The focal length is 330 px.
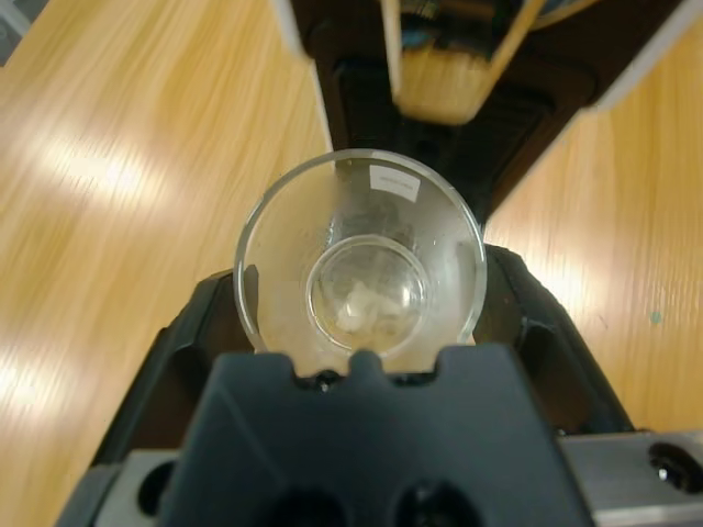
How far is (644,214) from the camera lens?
207 millimetres

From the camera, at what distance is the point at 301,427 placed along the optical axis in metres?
0.05

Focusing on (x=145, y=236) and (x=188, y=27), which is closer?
(x=145, y=236)

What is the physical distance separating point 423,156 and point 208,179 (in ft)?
0.53

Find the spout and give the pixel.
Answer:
[437, 88]

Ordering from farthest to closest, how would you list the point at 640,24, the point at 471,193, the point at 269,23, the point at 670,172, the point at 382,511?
1. the point at 269,23
2. the point at 670,172
3. the point at 471,193
4. the point at 640,24
5. the point at 382,511

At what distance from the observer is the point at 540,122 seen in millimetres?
105

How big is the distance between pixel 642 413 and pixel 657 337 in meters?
0.04

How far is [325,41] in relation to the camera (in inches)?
3.69

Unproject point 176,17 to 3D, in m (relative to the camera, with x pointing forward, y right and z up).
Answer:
(0.262, -0.150, 0.220)

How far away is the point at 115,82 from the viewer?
0.815 feet

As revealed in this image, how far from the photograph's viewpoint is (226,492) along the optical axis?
0.136ft

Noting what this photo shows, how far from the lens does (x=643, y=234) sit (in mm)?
204

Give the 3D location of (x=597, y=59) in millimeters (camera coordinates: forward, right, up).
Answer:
(80, 60, 56)

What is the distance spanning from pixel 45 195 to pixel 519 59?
0.984 ft

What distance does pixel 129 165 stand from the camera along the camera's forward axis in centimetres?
23.0

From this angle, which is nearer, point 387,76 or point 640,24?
point 640,24

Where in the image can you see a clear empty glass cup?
[364,258]

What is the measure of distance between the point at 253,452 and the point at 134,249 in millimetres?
220
